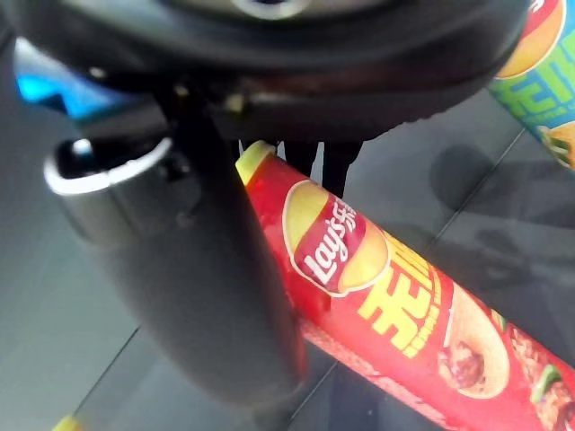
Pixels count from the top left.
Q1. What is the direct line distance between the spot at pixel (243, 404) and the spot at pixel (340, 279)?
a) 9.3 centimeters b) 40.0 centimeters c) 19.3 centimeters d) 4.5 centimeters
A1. d) 4.5 centimeters

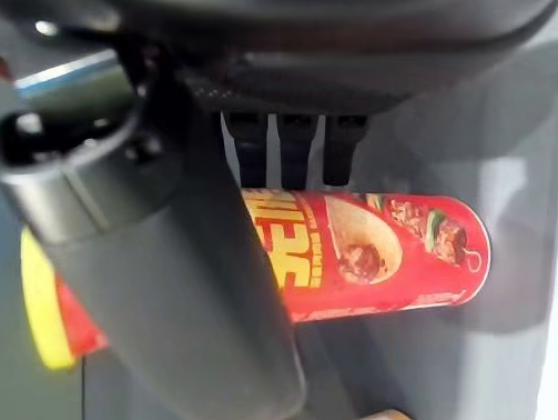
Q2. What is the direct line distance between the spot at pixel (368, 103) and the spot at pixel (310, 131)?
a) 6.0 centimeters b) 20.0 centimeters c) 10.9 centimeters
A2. a) 6.0 centimeters

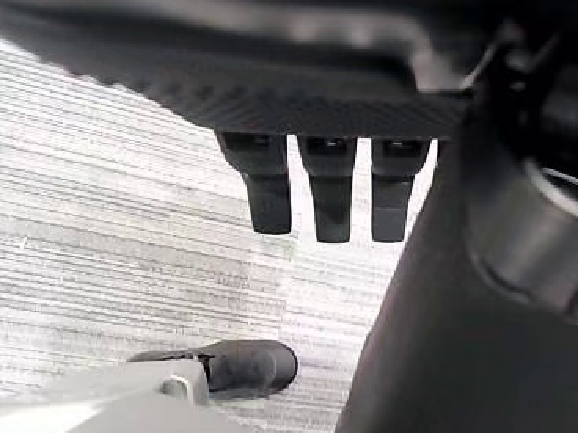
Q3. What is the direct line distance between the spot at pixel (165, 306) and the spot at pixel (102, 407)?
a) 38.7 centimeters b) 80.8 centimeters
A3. a) 38.7 centimeters

